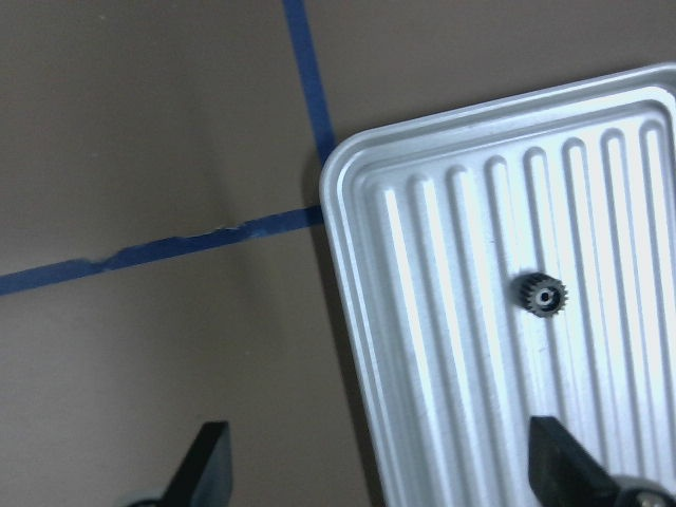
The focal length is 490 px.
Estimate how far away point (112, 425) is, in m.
0.267
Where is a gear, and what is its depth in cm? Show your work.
Pixel: (543, 295)
Opposite edges: (521, 286), (564, 305)
Size in the image = √((564 - 521)² + (305 - 286)²) = 47 px
Actual size ≈ 2.3 cm
Distance = focal length × actual size / size in the image = 490 × 2.3 / 47 = 24.0 cm
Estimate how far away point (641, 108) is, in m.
0.248
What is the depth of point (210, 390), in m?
0.266
